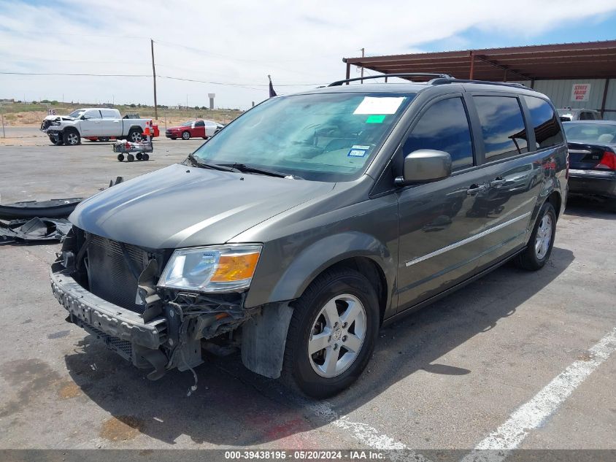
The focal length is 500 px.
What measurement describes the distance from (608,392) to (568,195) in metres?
6.98

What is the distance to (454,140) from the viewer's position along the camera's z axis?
3.74 metres

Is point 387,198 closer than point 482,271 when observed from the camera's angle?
Yes

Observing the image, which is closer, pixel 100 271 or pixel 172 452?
pixel 172 452

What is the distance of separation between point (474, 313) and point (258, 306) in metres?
2.51

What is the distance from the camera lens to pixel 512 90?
474 centimetres

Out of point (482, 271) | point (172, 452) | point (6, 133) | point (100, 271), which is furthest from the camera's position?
point (6, 133)

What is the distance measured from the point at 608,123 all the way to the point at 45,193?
10.8 metres

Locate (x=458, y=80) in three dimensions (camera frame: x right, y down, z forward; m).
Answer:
(1.22, -1.21, 4.04)

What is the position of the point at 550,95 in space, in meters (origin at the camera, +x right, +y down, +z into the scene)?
(11.74, -6.57, 24.22)

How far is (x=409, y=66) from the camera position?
22.4 m

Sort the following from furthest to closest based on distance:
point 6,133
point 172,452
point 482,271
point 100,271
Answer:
point 6,133, point 482,271, point 100,271, point 172,452

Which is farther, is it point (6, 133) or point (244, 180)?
point (6, 133)

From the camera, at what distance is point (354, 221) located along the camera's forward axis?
2908mm

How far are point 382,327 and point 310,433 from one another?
0.97 meters

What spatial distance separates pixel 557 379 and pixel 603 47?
1647 centimetres

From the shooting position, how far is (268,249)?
99.0 inches

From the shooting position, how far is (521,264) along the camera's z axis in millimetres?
5440

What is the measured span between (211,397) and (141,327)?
2.71ft

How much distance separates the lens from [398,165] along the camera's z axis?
3.20m

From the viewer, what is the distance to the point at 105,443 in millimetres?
2587

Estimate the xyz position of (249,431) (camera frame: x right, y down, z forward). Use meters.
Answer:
(-0.31, 1.08, 2.69)

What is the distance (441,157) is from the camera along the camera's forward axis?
309 centimetres
